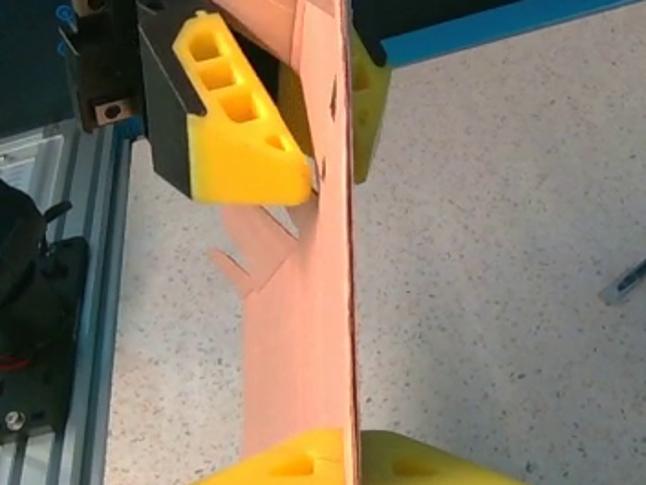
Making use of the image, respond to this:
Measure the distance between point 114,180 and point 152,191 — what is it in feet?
0.185

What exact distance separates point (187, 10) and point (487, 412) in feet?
1.150

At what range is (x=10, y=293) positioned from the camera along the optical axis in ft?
1.751

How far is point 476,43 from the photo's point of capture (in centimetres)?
76.7

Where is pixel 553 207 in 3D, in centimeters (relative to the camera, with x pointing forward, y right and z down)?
(57.9, 18.9, -2.9)

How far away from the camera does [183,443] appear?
51.2cm

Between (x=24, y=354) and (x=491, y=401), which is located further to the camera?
(x=24, y=354)

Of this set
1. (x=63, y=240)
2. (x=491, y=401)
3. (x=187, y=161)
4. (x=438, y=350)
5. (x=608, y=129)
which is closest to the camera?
(x=187, y=161)

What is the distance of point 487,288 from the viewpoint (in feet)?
1.776

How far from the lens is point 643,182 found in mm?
574

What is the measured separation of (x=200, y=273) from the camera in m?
0.622

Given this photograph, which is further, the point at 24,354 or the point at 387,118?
the point at 387,118

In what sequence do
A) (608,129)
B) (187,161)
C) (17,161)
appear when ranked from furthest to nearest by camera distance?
(17,161), (608,129), (187,161)

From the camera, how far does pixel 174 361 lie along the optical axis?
22.17 inches

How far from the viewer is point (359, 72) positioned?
0.728 ft

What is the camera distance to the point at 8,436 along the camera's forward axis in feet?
1.775

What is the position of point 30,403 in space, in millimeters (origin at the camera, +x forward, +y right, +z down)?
(553, -220, 121)

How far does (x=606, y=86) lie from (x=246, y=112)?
21.73 inches

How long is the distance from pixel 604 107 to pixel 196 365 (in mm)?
426

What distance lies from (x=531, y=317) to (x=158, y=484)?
0.930ft

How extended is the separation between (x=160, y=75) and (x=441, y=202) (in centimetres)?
43.4

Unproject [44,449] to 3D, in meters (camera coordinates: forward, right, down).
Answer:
(0.537, -0.203, 0.150)

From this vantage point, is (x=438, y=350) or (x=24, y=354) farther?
(x=24, y=354)
